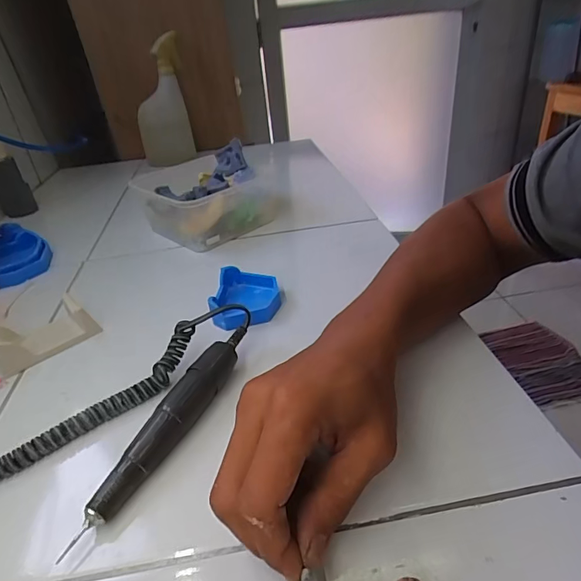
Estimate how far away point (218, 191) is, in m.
0.561
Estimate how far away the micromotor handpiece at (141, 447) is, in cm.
30.0
